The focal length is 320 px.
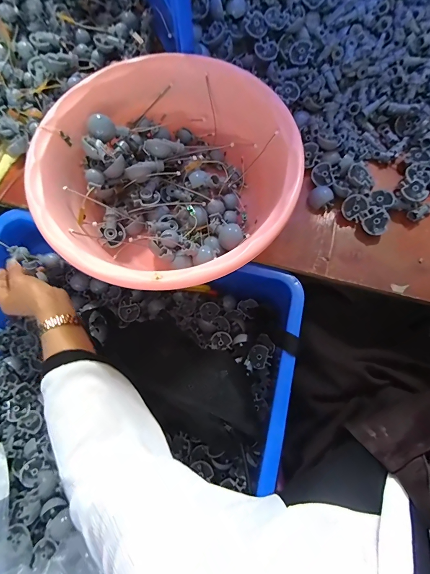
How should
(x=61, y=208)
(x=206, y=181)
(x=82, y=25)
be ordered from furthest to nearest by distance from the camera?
(x=82, y=25)
(x=206, y=181)
(x=61, y=208)

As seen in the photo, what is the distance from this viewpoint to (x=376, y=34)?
51.1 centimetres

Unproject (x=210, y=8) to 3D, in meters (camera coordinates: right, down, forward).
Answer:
(-0.007, -0.437, 0.497)

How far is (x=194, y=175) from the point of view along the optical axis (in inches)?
18.33

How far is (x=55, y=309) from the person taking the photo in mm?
437

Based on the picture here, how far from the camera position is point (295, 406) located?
48.2 cm

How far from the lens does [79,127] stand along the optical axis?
1.399ft

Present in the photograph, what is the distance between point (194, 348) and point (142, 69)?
15.76 inches

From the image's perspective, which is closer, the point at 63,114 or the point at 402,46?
the point at 63,114

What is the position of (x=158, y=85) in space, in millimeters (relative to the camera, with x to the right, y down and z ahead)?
(-81, -286, 450)

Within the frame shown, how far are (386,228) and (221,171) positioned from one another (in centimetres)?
26.1

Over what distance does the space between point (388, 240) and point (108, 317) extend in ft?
1.567

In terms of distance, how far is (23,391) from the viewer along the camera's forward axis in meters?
0.531

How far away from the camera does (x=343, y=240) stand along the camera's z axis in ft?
1.545

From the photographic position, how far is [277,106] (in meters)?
0.401

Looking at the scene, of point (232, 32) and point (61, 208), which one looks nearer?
point (61, 208)

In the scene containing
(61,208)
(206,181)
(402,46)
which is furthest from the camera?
(402,46)

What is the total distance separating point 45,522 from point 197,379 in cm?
31.9

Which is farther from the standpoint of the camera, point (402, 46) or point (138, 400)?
point (402, 46)

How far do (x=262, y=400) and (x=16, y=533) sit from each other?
398 mm

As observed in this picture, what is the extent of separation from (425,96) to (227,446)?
0.616 meters

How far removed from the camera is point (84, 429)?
0.343m

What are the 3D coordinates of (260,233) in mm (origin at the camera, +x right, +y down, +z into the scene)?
(50, -59, 345)
